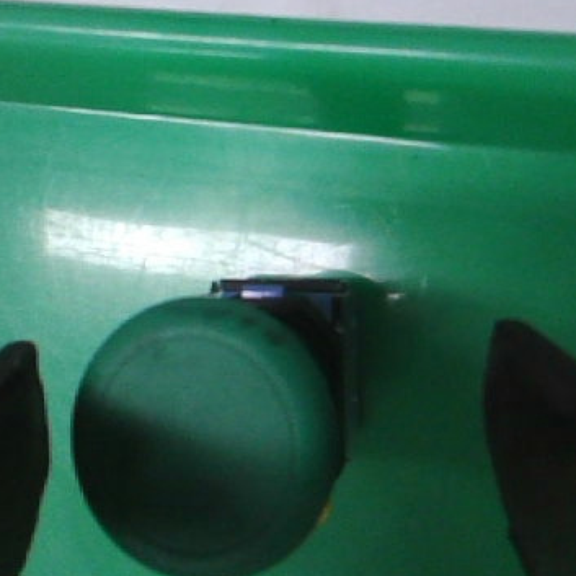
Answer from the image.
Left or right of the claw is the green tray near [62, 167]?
left

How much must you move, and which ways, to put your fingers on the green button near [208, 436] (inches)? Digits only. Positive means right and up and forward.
[-0.4, -0.1, -0.3]

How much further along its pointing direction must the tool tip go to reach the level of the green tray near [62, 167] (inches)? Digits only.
3.7

